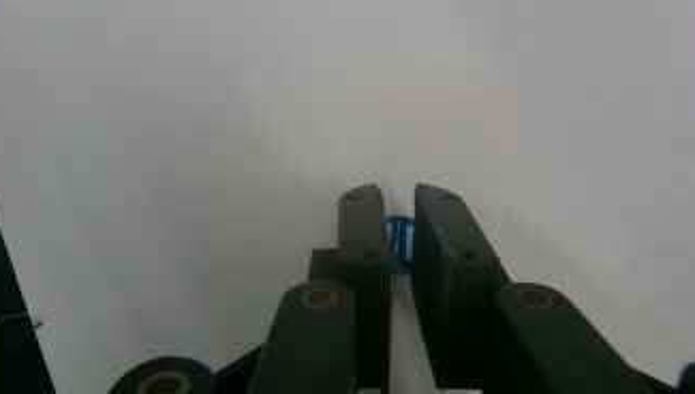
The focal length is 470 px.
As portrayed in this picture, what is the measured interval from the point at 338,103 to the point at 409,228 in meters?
0.045

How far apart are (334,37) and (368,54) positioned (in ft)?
0.037

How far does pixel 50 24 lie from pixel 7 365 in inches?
4.03

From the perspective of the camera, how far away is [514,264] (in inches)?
4.61

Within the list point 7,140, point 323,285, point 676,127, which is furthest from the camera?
point 7,140

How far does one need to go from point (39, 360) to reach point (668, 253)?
0.169 m

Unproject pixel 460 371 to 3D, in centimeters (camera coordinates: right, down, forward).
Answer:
(1.9, 2.8, 7.5)

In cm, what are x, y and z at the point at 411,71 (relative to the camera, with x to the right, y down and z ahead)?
(1.8, -3.5, 13.0)

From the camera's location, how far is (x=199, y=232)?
0.129 m

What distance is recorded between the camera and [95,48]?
0.470ft

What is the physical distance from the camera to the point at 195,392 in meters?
0.055

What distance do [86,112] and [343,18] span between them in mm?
81

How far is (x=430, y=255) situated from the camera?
0.085 meters

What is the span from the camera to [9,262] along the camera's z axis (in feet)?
0.442

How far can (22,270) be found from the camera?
0.437 ft

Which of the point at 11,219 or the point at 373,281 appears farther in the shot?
the point at 11,219

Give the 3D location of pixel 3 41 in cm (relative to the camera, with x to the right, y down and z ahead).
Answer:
(-10.8, -4.9, 14.8)

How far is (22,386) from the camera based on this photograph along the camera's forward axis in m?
0.128

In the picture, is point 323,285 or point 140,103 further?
point 140,103

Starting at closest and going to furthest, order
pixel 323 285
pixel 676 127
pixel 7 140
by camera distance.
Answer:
pixel 323 285
pixel 676 127
pixel 7 140

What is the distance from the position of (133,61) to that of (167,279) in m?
0.067

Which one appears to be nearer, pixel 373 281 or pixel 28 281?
pixel 373 281

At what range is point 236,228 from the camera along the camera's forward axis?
0.419ft
